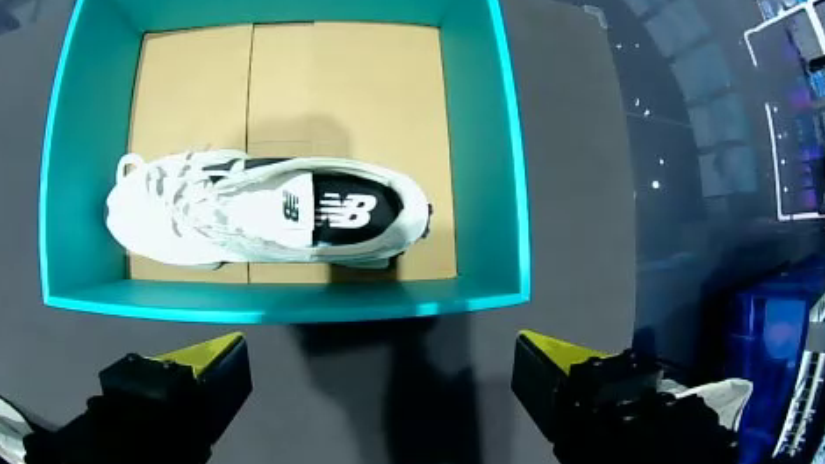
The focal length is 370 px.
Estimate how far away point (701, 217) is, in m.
1.20
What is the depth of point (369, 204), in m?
0.32
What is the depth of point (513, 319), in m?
0.39
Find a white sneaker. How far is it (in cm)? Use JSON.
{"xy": [262, 210], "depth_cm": 26.7}
